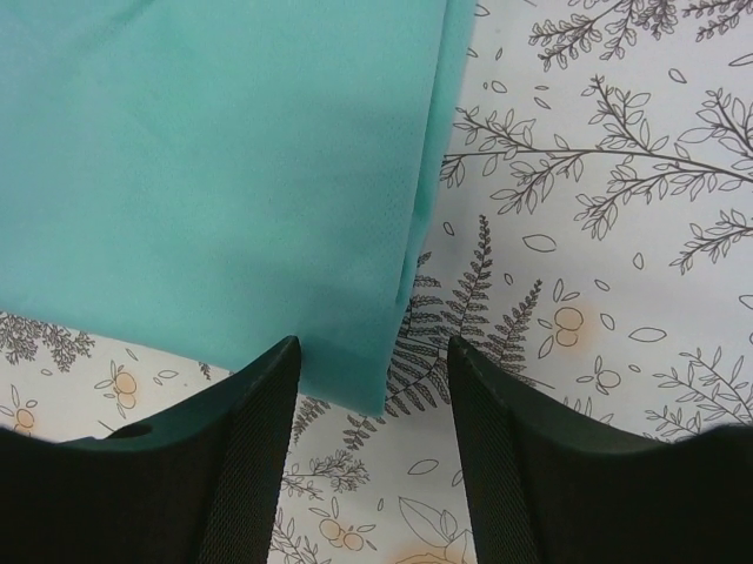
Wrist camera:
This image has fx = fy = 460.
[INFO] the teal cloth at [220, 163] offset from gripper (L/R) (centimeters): 5.0 to the left
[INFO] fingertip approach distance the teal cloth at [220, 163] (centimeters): 4.7
